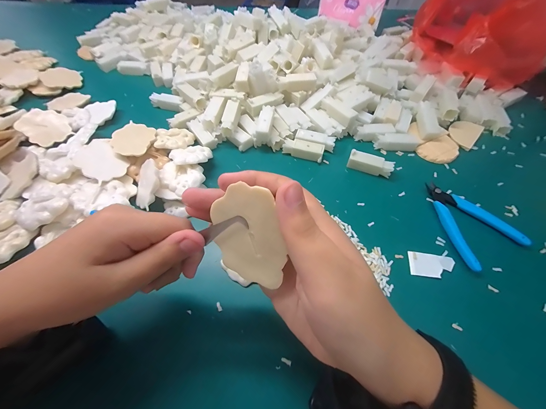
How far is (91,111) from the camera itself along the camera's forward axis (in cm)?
39.9

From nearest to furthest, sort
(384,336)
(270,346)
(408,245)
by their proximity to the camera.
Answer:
(384,336)
(270,346)
(408,245)

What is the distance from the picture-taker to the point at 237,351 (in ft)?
0.738

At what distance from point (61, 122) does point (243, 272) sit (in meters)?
0.417

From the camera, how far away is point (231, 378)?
0.713 ft

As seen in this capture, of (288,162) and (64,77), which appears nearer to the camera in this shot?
(288,162)

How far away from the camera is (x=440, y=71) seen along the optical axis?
45.2 centimetres

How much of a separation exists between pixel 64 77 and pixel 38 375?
0.511m

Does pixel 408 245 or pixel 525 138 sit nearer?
pixel 408 245

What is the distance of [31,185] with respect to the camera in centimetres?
30.4

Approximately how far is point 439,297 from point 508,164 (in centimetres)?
26.2

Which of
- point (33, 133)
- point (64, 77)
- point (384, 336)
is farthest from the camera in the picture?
point (64, 77)

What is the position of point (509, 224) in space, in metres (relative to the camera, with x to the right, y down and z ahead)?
(0.301, 0.026, 0.293)

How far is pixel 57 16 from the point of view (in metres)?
0.843

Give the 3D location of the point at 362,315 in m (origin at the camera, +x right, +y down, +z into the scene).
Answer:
(0.043, 0.053, 0.109)

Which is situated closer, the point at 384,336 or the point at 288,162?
the point at 384,336

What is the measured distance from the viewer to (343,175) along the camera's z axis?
33.8cm

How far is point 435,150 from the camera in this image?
0.354m

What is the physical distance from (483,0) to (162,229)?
72.6 centimetres

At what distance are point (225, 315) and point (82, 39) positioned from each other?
68.4 cm

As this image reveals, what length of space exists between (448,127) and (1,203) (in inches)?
25.96

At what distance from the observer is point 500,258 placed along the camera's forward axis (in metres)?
0.268

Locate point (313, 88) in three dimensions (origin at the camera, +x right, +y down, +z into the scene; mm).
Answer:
(67, -193, 383)
